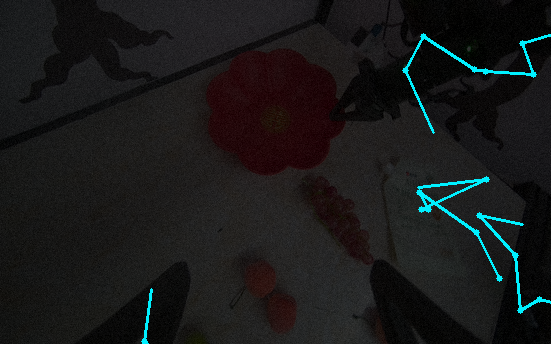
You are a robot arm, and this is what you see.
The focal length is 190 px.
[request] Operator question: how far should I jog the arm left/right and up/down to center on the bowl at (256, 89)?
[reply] Shift it 40 millimeters to the left and 36 millimeters up.
